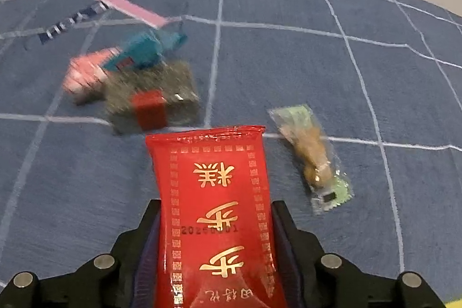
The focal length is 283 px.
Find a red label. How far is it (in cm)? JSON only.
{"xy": [152, 102], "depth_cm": 16.5}
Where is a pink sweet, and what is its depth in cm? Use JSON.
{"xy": [86, 72], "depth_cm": 18.4}
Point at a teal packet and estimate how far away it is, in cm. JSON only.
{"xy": [145, 49], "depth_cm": 17.1}
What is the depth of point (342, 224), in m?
0.147
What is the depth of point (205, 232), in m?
0.105
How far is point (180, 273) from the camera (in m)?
0.096
